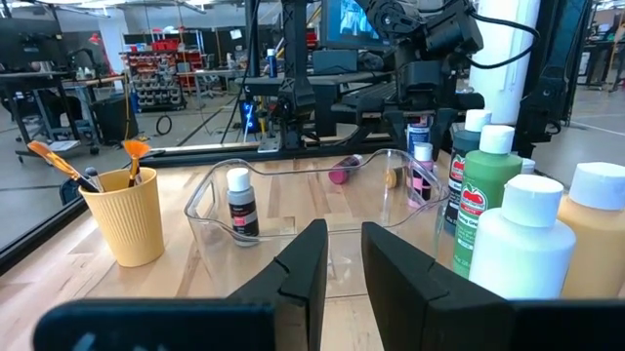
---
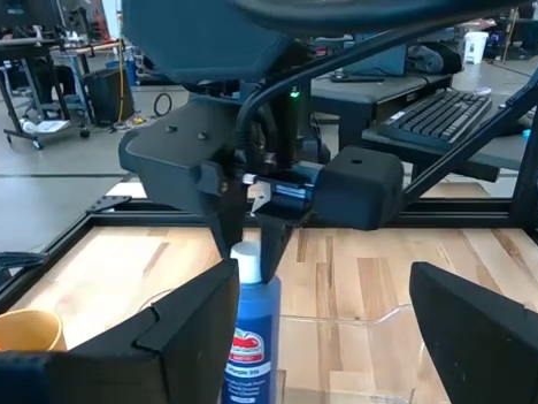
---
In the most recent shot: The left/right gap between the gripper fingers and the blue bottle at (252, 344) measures 40 mm left.
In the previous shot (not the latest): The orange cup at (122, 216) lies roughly 349 mm from the fingertips.
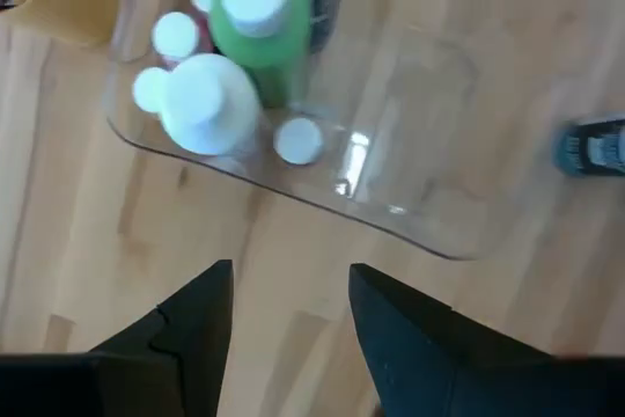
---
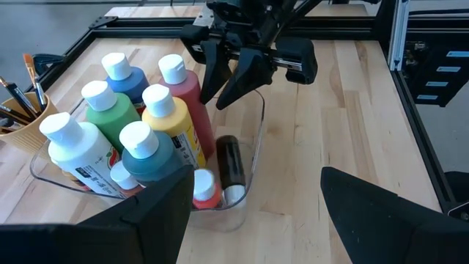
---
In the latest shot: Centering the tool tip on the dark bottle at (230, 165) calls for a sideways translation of 19 mm left.
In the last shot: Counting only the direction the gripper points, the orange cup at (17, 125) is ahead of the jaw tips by 188 mm.
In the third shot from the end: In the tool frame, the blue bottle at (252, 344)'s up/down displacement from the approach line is 130 mm down.
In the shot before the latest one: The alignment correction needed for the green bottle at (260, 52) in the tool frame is 9 mm left and 66 mm up.
